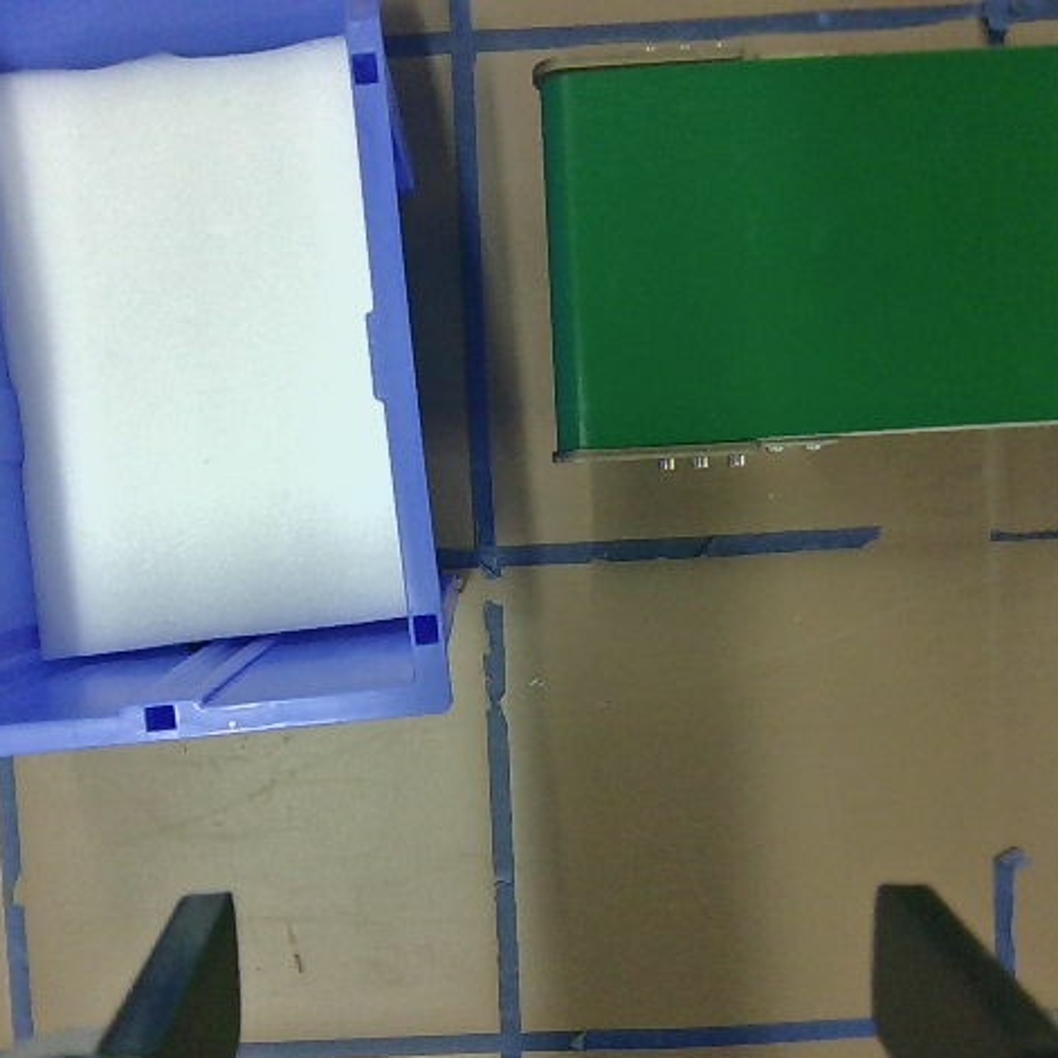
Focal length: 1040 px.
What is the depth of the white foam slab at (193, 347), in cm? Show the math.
Real size: about 25.1 cm
Edges: (160, 56), (227, 634)
Size in the image = sqrt((227 - 160)^2 + (634 - 56)^2) = 582 px
Depth = focal length * real size / size in the image = 1040 * 25.1 / 582 = 44.9 cm
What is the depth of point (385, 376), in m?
0.352
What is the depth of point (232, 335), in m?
0.449
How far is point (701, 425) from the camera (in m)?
0.416
